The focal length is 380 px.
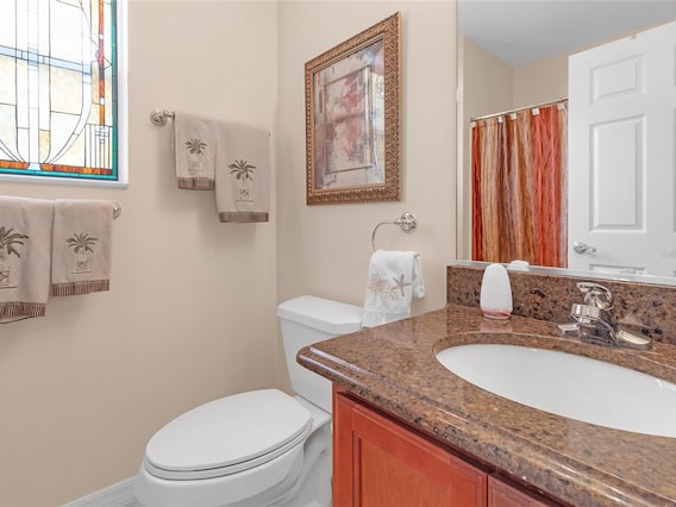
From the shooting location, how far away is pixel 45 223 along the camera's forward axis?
1.19 metres

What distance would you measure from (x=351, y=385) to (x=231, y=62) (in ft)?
5.26

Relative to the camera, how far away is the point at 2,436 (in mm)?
1219

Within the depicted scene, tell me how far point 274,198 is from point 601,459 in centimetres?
167

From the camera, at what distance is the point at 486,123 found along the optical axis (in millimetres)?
1111

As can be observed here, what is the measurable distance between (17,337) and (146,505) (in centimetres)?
72

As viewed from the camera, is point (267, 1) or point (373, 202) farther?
point (267, 1)

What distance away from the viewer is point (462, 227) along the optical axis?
117 cm

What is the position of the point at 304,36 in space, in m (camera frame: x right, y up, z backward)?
(-0.15, 0.97, -1.70)

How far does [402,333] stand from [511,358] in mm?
235

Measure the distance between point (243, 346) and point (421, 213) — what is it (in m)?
1.06

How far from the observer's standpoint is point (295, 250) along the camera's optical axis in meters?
1.79

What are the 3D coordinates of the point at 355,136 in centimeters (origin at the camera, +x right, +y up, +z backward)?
(6, 45, -147)

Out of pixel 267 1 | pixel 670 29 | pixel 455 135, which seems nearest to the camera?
pixel 670 29

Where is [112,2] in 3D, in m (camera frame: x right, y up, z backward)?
(-0.87, 0.97, -1.44)

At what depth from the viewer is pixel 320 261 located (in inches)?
65.2

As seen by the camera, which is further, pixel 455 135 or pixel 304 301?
pixel 304 301

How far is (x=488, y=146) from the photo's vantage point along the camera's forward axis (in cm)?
111

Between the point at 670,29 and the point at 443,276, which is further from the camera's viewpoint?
the point at 443,276

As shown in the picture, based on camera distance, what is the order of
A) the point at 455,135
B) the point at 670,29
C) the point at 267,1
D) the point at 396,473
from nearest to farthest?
1. the point at 396,473
2. the point at 670,29
3. the point at 455,135
4. the point at 267,1

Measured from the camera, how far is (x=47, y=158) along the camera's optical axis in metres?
1.32

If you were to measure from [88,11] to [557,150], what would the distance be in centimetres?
167

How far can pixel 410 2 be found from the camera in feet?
4.20
